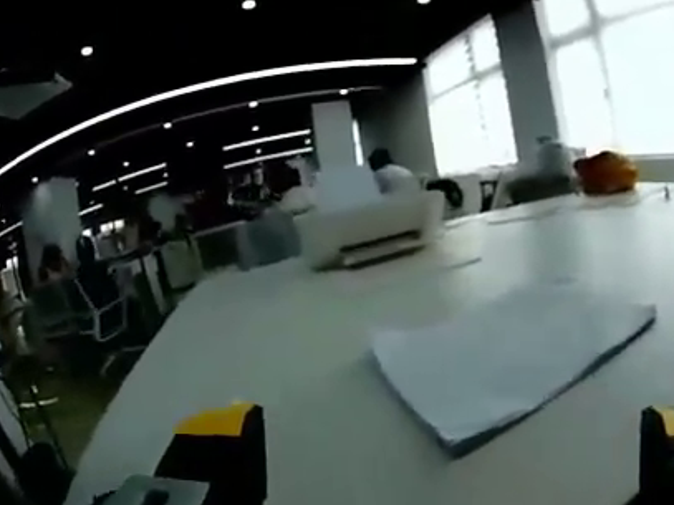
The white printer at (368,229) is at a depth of 97.9 centimetres.
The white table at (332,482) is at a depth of 22.0 centimetres.
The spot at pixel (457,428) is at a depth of 23.3 centimetres.
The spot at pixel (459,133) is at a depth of 407.2 centimetres.
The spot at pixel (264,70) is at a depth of 378.2 centimetres.
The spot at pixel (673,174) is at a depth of 149.1 centimetres.
